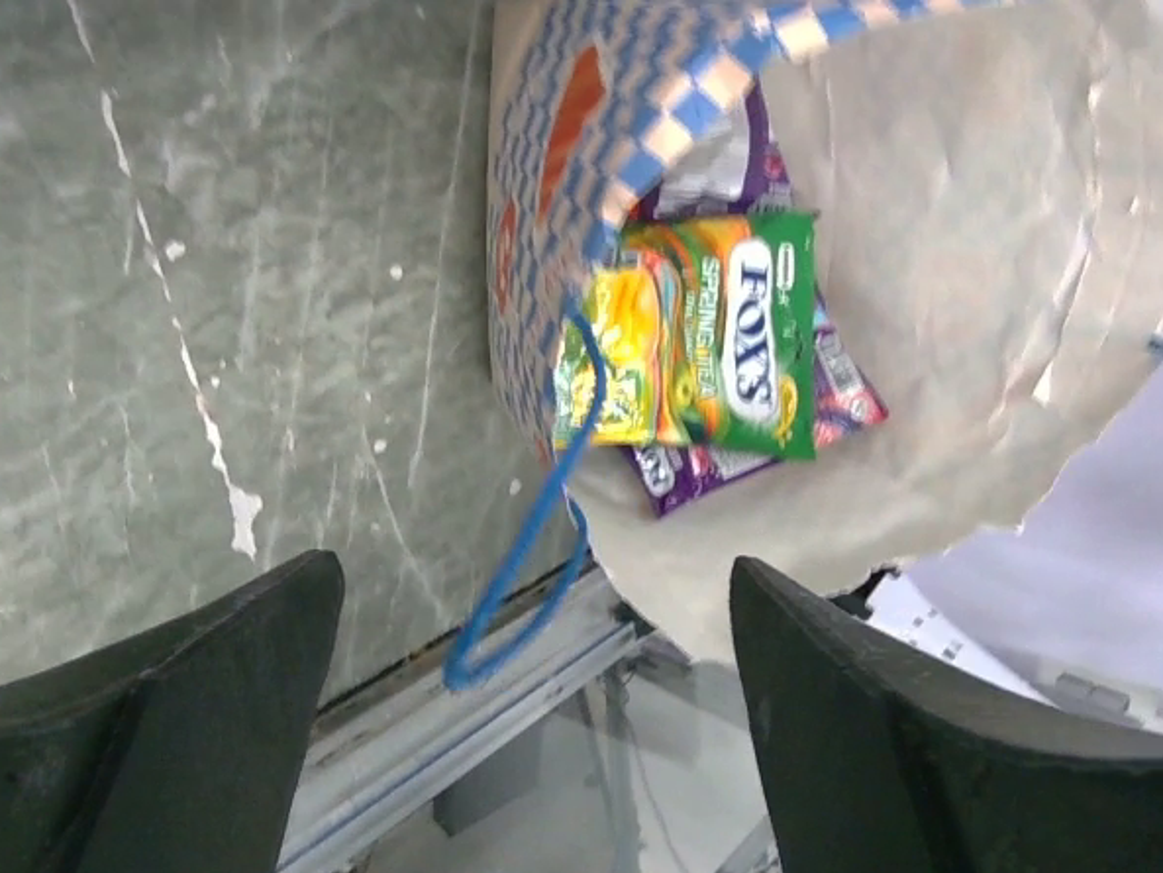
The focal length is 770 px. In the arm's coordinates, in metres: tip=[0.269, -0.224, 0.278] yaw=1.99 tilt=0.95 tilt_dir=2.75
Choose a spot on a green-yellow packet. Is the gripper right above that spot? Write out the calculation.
Green-yellow packet: pixel (724, 334)
Going straight down, the gripper lands at: (138, 403)
Gap right in the picture ≈ 0.238 m
Gap up in the picture ≈ 0.021 m
Picture right, in the arm's axes = (cos(yaw), sin(yaw)) = (cos(1.99), sin(1.99)) = (-0.407, 0.913)
Picture up, in the arm's axes = (-sin(yaw), cos(yaw)) = (-0.913, -0.407)
Move = gap right × picture right + gap up × picture up = 0.238 × (-0.407, 0.913) + 0.021 × (-0.913, -0.407) = (-0.116, 0.209) m
New position = tip + move = (0.269, -0.224) + (-0.116, 0.209) = (0.153, -0.015) m
Length of the move = √((-0.116)² + 0.209²) = 0.239 m
Lined up (within 0.02 m)? 0.239 ≥ 0.02, so no
